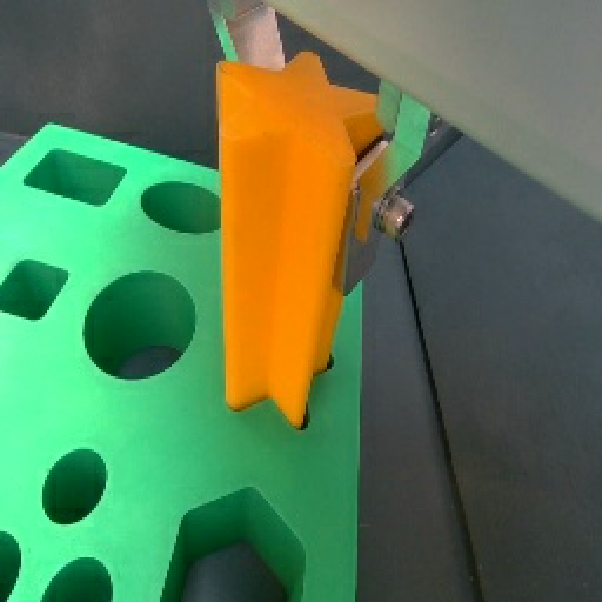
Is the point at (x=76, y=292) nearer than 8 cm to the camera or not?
no
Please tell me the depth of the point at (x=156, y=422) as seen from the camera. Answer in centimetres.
15.2 cm
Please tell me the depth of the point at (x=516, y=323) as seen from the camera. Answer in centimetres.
22.6 cm
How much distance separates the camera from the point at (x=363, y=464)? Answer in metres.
0.216 m
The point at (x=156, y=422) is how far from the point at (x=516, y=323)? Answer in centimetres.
21.1 cm
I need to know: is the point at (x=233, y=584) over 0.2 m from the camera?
no
